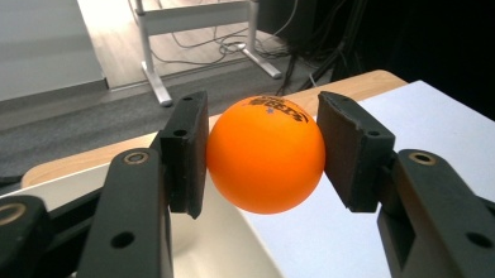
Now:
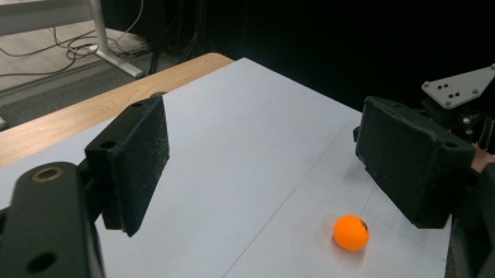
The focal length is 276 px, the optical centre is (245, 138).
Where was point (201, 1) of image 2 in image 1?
[358, 12]
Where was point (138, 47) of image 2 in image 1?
[278, 49]
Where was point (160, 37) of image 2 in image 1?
[303, 42]
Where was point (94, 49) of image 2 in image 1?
[241, 47]
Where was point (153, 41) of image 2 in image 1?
[295, 45]
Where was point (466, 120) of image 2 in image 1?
out of view
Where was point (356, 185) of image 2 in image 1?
out of view
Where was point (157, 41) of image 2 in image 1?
[299, 45]
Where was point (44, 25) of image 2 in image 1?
[209, 25]
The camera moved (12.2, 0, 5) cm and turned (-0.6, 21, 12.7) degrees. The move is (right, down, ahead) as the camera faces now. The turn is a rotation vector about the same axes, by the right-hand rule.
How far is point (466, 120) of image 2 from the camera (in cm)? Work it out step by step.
Match in image 1: out of view, so can't triangulate
Estimated depth ≈ 32.0 cm
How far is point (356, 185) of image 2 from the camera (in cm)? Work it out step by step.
Match in image 1: out of view, so can't triangulate
Estimated depth ≈ 41.8 cm
